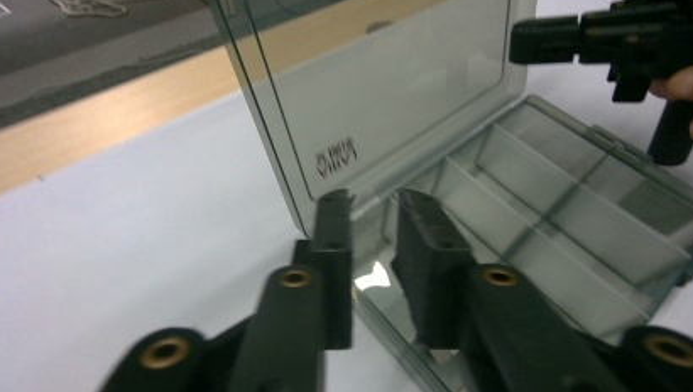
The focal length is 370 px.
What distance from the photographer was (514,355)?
0.05 m

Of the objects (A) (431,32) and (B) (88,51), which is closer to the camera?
(A) (431,32)

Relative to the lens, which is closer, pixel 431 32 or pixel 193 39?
pixel 431 32

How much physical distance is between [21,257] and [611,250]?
360 millimetres

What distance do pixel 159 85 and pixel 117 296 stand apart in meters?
0.22

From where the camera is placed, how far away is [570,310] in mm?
210

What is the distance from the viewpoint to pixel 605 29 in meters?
0.23

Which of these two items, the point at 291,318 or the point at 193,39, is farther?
the point at 193,39

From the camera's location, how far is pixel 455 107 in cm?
23.6

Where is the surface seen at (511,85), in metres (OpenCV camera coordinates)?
(0.119, -0.080, 0.264)

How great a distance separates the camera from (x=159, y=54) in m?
1.44

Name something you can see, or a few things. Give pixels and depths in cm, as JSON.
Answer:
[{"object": "lid", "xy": [384, 83], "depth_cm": 19.4}, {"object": "box", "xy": [578, 237], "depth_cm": 23.7}]

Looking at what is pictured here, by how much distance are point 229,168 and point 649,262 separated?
0.27 m

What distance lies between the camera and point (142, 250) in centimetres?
22.7

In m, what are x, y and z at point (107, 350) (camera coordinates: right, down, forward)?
(-0.127, 0.082, 0.193)

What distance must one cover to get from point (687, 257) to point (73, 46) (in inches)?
74.69

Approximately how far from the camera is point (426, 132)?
0.749 ft

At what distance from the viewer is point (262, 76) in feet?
0.50
